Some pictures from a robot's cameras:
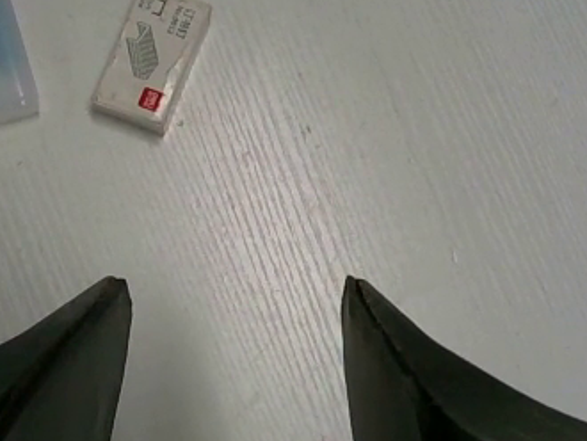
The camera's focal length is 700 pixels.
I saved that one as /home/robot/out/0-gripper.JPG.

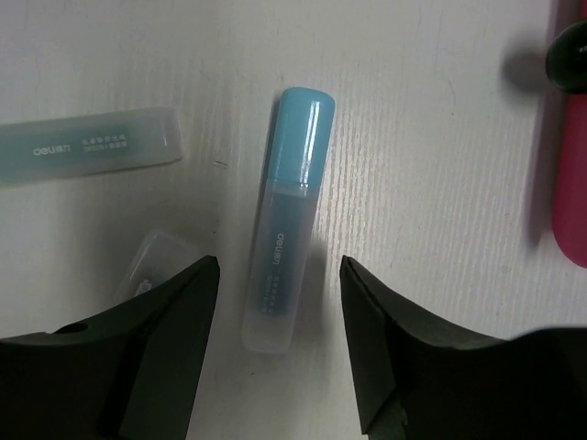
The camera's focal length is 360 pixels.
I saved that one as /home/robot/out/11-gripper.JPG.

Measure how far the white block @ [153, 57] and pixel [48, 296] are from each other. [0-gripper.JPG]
10.3cm

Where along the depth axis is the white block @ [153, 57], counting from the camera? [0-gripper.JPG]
27.4cm

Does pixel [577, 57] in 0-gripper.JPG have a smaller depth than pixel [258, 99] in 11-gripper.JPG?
no

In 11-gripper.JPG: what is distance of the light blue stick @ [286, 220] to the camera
15.4cm

